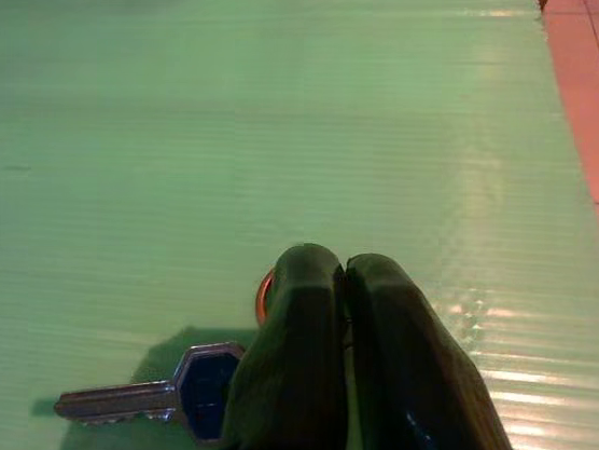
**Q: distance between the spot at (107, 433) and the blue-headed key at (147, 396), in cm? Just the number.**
1.2

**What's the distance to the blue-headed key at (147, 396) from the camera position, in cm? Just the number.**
10.1

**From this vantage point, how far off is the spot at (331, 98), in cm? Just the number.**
15.0

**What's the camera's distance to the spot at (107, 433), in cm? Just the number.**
10.0

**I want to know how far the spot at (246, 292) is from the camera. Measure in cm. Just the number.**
11.4

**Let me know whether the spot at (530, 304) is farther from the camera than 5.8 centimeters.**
Yes

